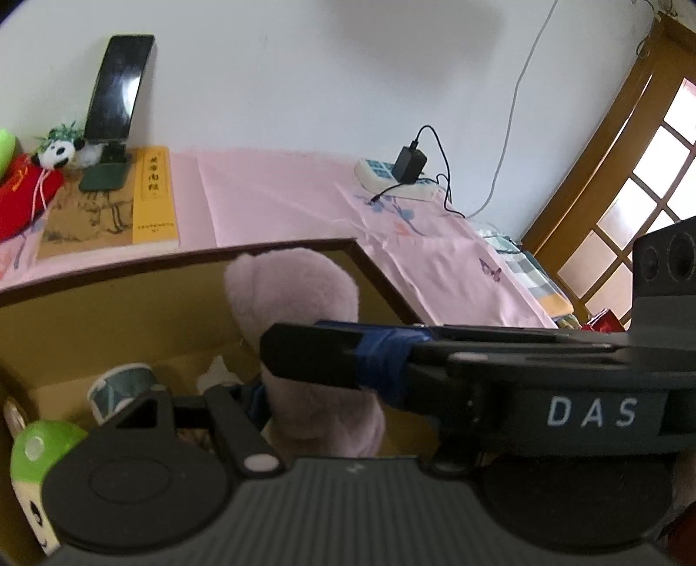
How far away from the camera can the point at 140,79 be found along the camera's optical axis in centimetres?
28.6

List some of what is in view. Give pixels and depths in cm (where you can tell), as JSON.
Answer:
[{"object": "wooden door", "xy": [644, 174]}, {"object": "green toy", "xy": [43, 444]}, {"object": "power strip", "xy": [391, 178], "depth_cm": 58.8}]

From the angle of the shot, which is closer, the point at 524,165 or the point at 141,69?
the point at 141,69

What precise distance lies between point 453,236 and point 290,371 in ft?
1.735

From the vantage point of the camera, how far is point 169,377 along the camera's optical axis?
0.217m

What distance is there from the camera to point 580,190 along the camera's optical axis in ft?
4.120

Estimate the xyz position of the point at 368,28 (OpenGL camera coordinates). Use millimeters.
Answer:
(18, 450, -424)

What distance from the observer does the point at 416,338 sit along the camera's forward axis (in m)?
0.087

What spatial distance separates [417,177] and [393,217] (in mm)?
110

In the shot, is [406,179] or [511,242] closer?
[406,179]

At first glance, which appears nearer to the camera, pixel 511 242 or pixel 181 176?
pixel 181 176

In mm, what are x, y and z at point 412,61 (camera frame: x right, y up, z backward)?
(106, 446, -515)

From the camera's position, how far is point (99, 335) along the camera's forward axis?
165 mm

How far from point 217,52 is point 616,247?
1.667 metres

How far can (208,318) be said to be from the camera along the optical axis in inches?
8.78

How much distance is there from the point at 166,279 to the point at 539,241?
1.704 meters

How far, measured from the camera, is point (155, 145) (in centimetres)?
41.3

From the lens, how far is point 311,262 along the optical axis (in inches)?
5.90
